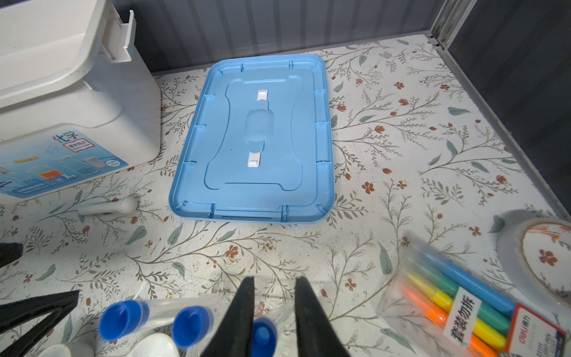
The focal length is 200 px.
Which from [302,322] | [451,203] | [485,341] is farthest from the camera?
[451,203]

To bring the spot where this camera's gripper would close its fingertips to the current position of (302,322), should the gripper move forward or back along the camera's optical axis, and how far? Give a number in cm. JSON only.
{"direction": "back", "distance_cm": 2.5}

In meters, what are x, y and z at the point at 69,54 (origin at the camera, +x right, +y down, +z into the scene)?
(-0.360, -0.195, 0.350)

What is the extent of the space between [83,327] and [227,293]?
18.6 centimetres

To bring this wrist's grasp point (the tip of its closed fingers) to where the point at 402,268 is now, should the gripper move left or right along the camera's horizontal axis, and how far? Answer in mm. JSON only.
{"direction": "right", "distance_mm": 145}

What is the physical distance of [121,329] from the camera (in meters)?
0.100

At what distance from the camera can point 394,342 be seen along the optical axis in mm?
209

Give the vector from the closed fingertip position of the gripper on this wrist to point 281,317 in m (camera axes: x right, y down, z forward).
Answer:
(0.009, 0.104, 0.136)

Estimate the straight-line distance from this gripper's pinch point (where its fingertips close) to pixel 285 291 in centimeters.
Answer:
17.0

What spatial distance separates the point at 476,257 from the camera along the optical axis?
23.4 centimetres

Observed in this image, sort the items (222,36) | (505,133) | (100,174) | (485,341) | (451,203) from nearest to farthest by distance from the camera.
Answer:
(485,341), (451,203), (100,174), (505,133), (222,36)

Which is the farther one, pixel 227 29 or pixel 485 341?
pixel 227 29

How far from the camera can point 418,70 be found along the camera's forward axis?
382mm

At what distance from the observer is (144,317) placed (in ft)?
0.362

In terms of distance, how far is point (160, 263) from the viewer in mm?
275

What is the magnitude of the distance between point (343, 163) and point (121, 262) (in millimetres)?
349

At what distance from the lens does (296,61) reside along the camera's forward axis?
424 mm

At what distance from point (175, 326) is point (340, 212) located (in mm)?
228

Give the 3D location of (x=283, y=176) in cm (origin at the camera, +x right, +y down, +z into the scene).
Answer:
(1.3, 0.4, 30.7)

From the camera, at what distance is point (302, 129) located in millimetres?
343

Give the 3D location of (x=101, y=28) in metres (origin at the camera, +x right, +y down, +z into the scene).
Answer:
(-0.213, -0.168, 0.245)

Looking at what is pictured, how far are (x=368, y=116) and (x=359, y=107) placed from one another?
0.072 ft

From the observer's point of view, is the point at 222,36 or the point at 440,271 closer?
the point at 440,271

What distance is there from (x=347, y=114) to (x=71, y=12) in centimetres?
47.5

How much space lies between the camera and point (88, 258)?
28.9 cm

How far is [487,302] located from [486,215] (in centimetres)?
10.1

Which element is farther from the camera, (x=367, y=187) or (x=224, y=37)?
(x=224, y=37)
